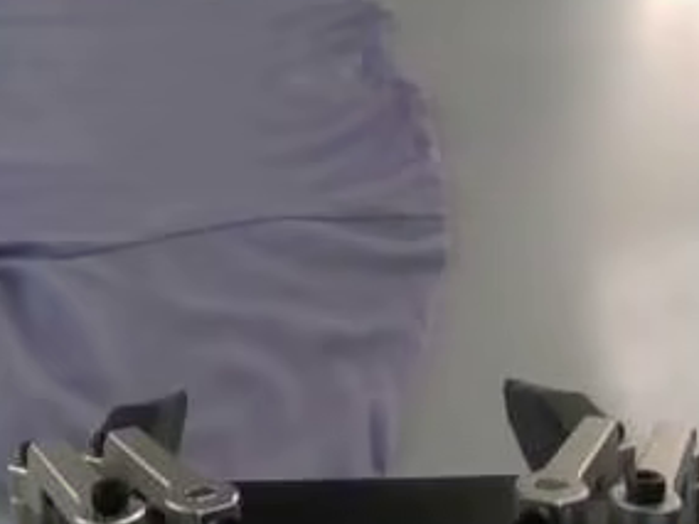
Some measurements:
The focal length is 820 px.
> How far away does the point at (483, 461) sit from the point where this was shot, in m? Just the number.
0.275
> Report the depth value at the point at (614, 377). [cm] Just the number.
30.6
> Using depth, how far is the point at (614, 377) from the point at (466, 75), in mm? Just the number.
249
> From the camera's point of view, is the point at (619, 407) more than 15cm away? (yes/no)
yes
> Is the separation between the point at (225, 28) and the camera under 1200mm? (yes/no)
yes
